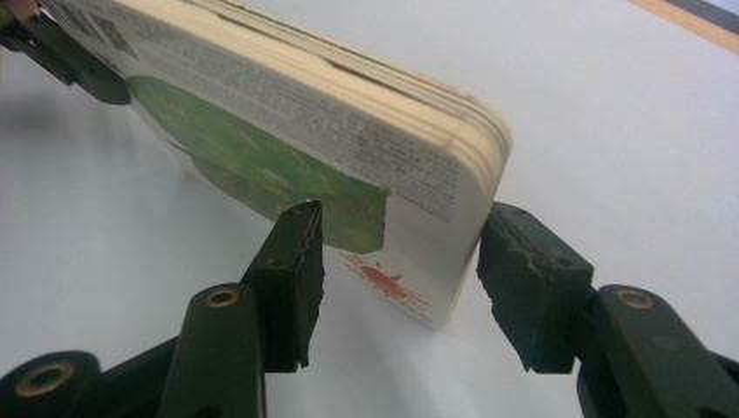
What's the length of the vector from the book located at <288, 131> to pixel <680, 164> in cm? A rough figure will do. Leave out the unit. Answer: 24
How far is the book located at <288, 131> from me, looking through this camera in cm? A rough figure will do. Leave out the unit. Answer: 9
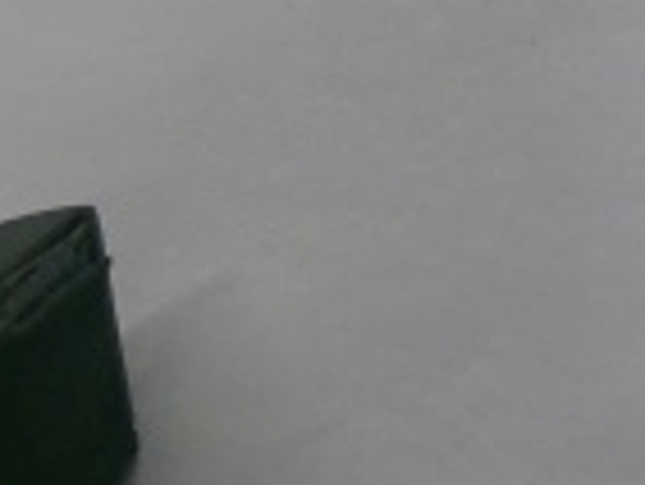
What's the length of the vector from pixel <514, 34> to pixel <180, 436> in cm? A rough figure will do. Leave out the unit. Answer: 6
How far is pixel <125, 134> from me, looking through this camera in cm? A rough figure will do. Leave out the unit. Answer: 11
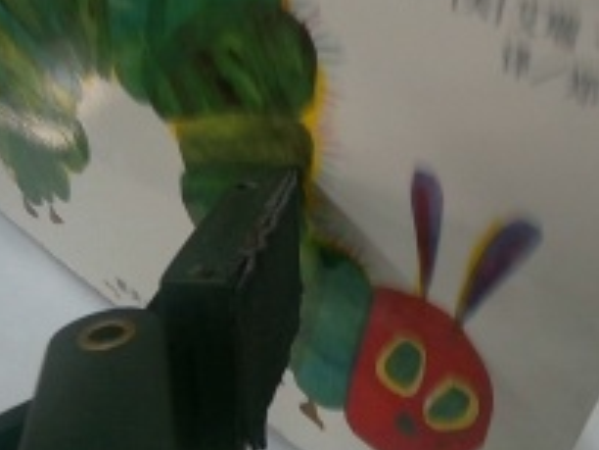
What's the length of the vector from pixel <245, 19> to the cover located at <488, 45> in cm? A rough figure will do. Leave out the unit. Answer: 4
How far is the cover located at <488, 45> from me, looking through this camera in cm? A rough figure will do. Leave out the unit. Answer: 6
